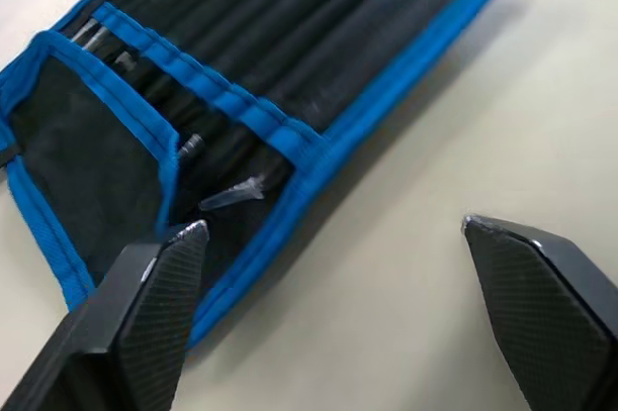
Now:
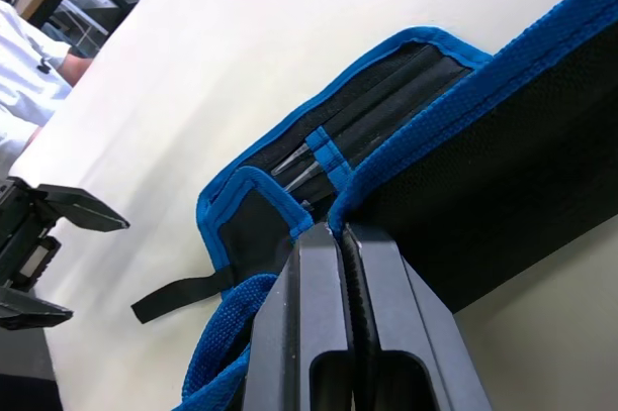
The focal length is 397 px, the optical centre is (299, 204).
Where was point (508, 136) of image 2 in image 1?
moved
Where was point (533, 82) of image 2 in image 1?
moved
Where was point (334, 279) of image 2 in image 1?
moved
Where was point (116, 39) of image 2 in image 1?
out of view
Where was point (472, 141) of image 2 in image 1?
moved
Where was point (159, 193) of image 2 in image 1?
out of view
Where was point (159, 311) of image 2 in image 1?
out of view
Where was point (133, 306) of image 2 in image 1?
out of view
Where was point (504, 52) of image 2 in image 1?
moved
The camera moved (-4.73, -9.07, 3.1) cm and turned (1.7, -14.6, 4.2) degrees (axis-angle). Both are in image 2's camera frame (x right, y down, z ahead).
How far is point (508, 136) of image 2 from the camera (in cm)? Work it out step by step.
In image 1: it moved, so can't triangulate
Depth by eye ≈ 8.8 cm
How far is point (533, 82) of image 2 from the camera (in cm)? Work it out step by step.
In image 1: it moved, so can't triangulate
Depth by eye ≈ 8.2 cm
